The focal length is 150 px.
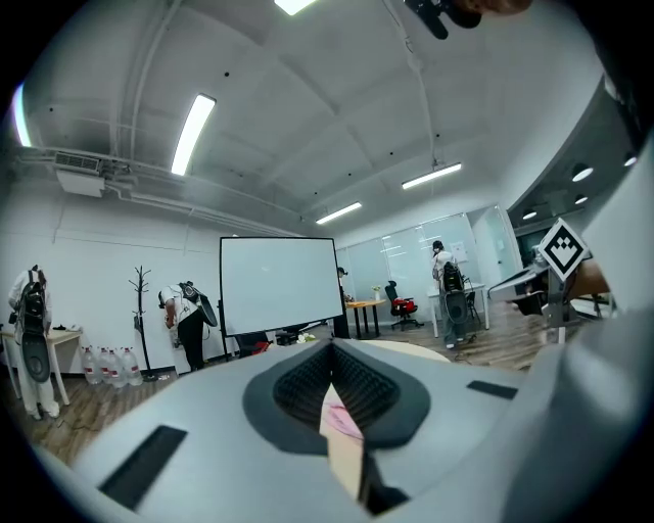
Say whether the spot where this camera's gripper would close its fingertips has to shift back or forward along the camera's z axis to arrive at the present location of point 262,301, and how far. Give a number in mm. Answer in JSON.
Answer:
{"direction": "forward", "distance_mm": 1198}

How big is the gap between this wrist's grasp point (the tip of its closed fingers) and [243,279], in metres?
1.385

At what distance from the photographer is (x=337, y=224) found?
194.68 inches

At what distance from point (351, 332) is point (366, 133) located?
4.383 metres

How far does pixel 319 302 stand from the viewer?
1558 mm

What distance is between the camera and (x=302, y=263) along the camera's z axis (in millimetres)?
1568

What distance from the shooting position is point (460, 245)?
9.578ft

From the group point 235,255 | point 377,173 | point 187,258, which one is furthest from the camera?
point 377,173

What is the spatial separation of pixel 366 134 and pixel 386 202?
2.084 metres

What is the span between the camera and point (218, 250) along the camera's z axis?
9.307 feet

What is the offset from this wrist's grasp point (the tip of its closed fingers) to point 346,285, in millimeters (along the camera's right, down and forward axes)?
(583, 588, 4408)

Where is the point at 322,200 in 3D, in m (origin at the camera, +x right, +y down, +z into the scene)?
(-0.124, -1.718, 3.991)

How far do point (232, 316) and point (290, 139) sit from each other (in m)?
2.927

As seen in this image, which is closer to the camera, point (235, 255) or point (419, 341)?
point (235, 255)

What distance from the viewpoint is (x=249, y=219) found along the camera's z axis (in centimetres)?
365.9

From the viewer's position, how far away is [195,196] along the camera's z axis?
8.354 ft

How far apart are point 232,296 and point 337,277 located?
3.550 ft

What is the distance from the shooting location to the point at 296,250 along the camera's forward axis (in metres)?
1.563

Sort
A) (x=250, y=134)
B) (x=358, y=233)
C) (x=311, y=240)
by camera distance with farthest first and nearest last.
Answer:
(x=358, y=233) → (x=250, y=134) → (x=311, y=240)

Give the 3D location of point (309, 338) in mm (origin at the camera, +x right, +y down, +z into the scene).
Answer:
(-100, 418, 808)

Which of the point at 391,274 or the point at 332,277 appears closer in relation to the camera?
the point at 332,277

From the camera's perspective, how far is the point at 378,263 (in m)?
4.058

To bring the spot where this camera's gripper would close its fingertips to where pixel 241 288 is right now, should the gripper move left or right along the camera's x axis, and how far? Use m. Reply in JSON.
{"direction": "left", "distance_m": 0.758}

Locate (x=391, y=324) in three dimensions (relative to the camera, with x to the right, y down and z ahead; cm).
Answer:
(158.1, 147.5, 345.6)

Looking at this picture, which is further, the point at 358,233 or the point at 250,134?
the point at 358,233

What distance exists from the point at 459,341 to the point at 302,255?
257.6cm

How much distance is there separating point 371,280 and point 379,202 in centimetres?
226.3
